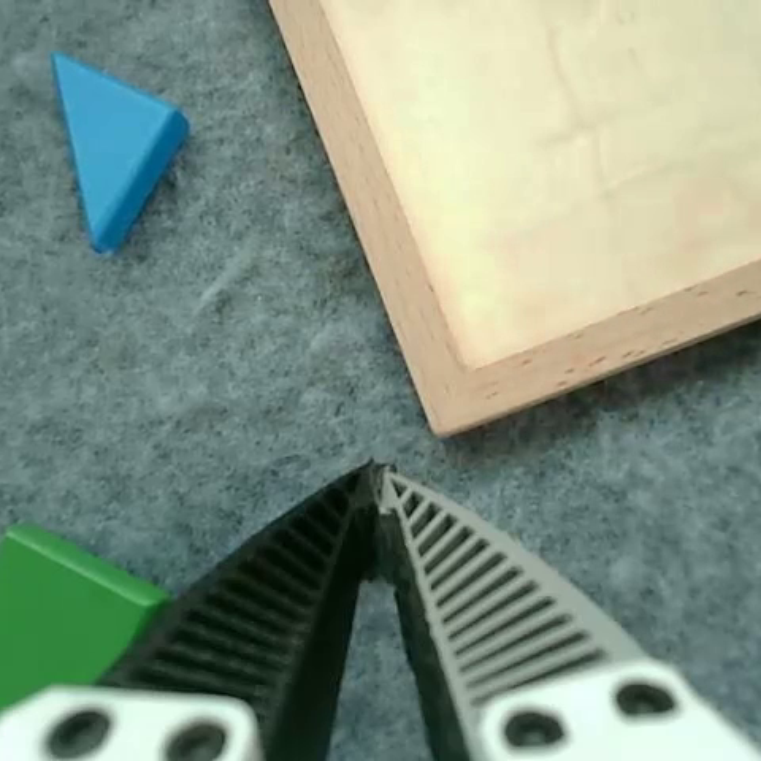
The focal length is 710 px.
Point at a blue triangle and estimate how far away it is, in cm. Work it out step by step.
Position in the image: (119, 141)
Endpoints: (72, 155), (187, 131)
Size in pixels = √((187 − 72)² + (155 − 131)²) = 117 px
True size ≈ 2.4 cm
Depth = focal length × true size / size in pixels = 710 × 2.4 / 117 = 14.6 cm
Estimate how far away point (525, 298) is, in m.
0.138
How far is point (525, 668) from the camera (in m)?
0.080
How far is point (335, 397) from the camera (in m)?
0.143
